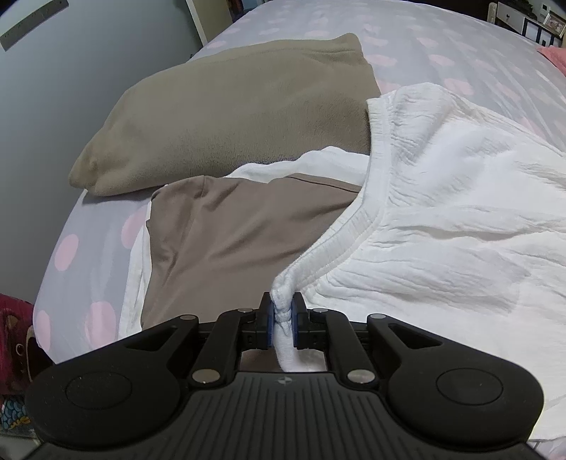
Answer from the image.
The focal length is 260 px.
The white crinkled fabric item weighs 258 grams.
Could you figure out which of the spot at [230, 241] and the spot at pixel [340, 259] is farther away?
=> The spot at [230, 241].
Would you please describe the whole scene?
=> A black gripper is over a bed with a pale, pink-dotted sheet, and its fingers are at the edge of a crumpled white fabric item. To the left are a greenish-brown pillow and a flatter brown fabric item with white fabric showing around it. A plain grey surface is visible at the upper left.
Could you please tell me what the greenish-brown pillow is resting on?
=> The bed with the dotted sheet
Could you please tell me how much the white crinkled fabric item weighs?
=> 258 grams
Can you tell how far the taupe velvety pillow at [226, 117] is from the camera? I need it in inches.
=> 12 inches.
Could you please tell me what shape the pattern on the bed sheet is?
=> The pattern is made of round dots.
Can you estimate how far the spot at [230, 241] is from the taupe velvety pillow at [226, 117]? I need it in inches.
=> 7 inches.
